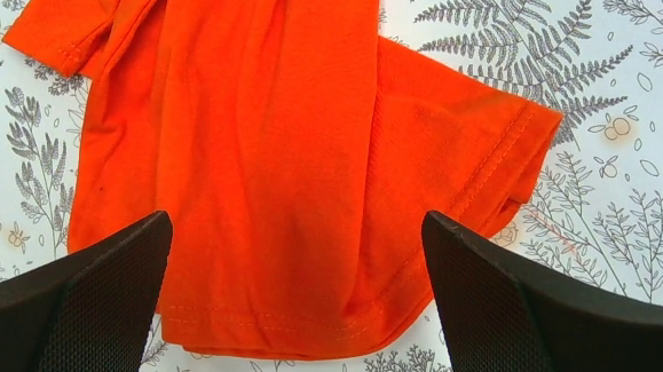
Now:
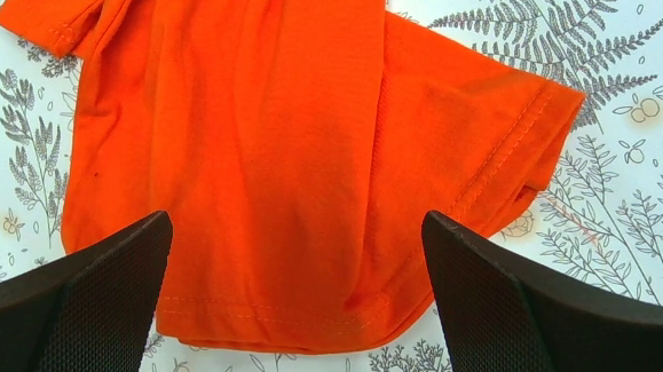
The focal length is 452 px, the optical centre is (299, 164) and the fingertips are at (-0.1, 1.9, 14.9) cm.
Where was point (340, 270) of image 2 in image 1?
[337, 279]
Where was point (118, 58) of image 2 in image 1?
[125, 78]
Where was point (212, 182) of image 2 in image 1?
[215, 196]
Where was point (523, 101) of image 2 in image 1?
[506, 120]
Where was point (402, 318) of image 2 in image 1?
[396, 324]
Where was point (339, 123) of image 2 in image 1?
[336, 139]
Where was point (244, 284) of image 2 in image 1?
[245, 293]
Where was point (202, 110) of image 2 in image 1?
[205, 127]
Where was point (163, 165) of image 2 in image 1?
[168, 180]
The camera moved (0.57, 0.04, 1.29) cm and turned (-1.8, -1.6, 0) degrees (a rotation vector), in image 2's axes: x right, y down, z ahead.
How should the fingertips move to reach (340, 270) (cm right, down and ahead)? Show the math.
In image 1: (337, 279)
Lens distortion: small
Without the rotation = (337, 279) rotated by (1.8, 1.6, 0) degrees = (349, 264)
Shift in x = 349 - 340 = 9 px, too small to triangulate
Depth ~ 20.8 cm
Right of the camera = (x - centre x) * depth / focal length = (340 - 299) * 20.8 / 452 = 1.9 cm
Down from the camera = (y - centre y) * depth / focal length = (270 - 164) * 20.8 / 452 = 4.9 cm
From the fingertips = (right, down, depth) - fingertips = (1.9, 4.9, 20.8) - (-0.1, 1.9, 14.9) = (2.0, 3.0, 5.9) cm
Is that point where the fingertips would close? no
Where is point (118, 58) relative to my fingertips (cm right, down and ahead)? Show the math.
In image 1: (125, 78)
Lens distortion: small
Without the rotation = (125, 78) rotated by (1.8, 1.6, 0) degrees = (138, 64)
Shift in x = 138 - 118 = 20 px
Pixels from centre = 138 - 299 = -161 px
Depth = (focal length * move right - pixels from centre * move ahead) / shift = (452 * 0.57 - (-161) * 1.29) / 20 = (257.64 - (-207.69)) / 20 = 465.33 / 20 = 23.3 cm
Right of the camera = (x - centre x) * depth / focal length = (118 - 299) * 23.3 / 452 = -9.3 cm
Down from the camera = (y - centre y) * depth / focal length = (58 - 164) * 23.3 / 452 = -5.5 cm
From the fingertips = (right, down, depth) - fingertips = (-9.3, -5.5, 23.3) - (-0.1, 1.9, 14.9) = (-9.2, -7.4, 8.4) cm
Is that point where the fingertips would close? no
